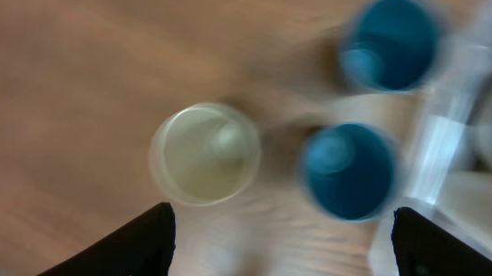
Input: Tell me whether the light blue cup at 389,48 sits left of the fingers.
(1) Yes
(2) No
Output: (2) No
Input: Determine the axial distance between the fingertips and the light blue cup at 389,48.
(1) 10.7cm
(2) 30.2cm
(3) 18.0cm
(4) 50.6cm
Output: (2) 30.2cm
